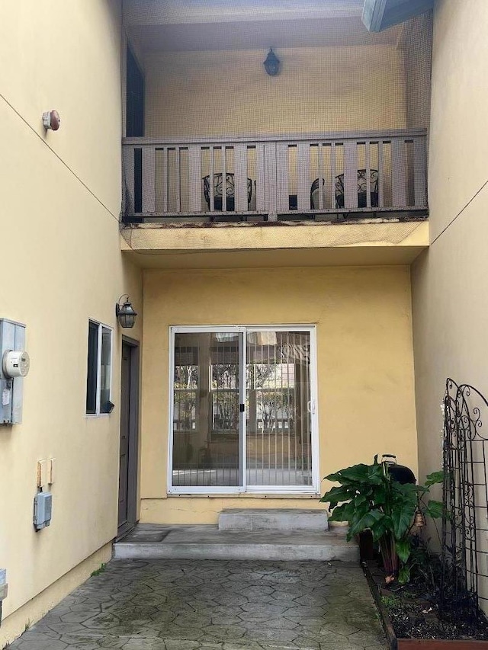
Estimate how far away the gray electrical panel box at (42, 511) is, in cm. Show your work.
Opposite edges: (42, 491), (41, 530)
Actual span ≈ 24.7 cm
Apparent span = sqrt((42 - 41)^2 + (530 - 491)^2) = 39 px
Focal length ≈ 590 px
Depth = focal length * actual span / apparent span = 590 * 24.7 / 39 = 373.7 cm
